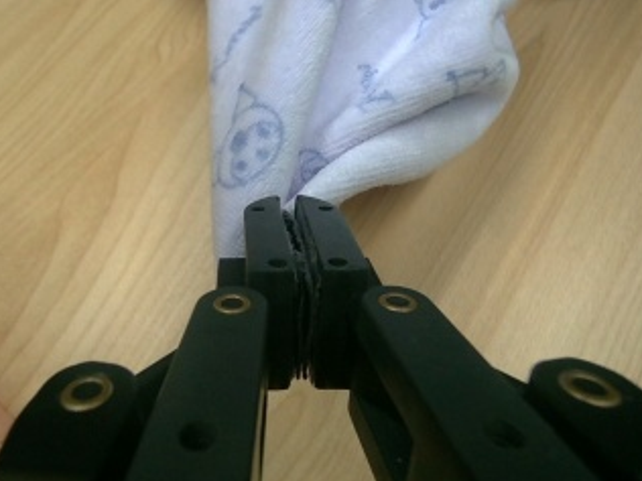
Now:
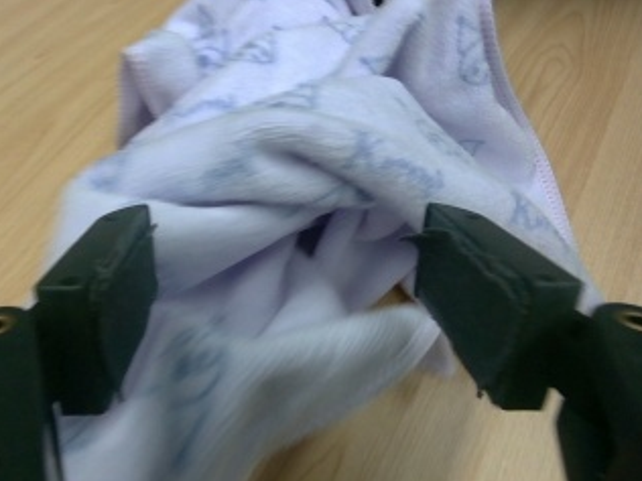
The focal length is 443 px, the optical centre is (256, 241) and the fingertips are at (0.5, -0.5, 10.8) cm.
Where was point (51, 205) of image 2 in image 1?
[88, 74]
